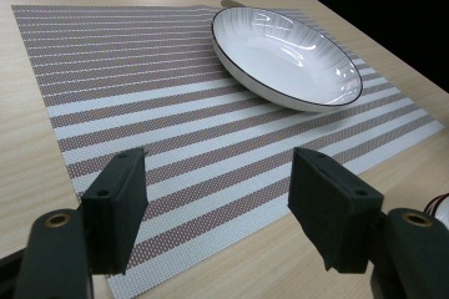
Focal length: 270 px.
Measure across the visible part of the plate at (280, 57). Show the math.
True size: about 17.3 cm
Edges: (212, 25), (357, 98)
Size in pixels = sqrt((357 - 212)^2 + (98 - 25)^2) = 162 px
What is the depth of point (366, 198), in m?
0.068
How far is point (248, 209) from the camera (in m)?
0.198
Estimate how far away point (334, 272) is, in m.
0.186
